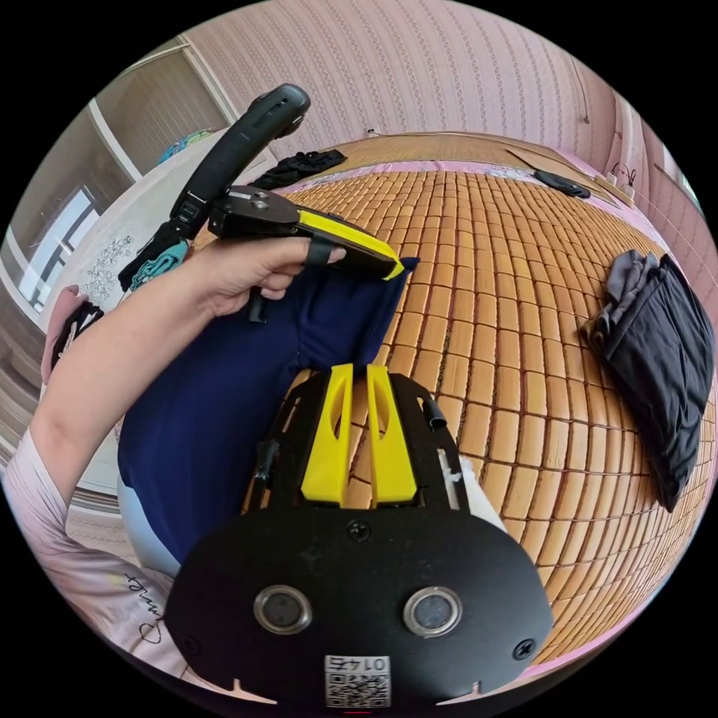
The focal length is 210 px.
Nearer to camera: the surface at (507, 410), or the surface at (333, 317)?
surface at (507, 410)
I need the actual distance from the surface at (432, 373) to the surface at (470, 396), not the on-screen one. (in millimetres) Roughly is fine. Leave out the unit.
37
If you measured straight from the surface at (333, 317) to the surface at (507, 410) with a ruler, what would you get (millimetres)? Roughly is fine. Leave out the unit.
182
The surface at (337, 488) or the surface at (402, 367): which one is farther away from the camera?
surface at (402, 367)
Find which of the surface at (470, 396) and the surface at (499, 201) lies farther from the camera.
surface at (499, 201)
